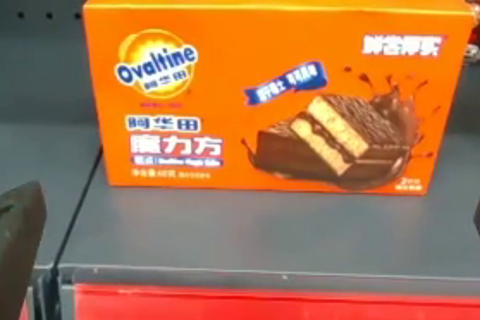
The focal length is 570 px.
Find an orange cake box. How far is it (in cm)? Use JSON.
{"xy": [274, 85], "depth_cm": 25.7}
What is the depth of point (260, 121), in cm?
26.9
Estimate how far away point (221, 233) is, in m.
0.270
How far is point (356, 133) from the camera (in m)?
0.272
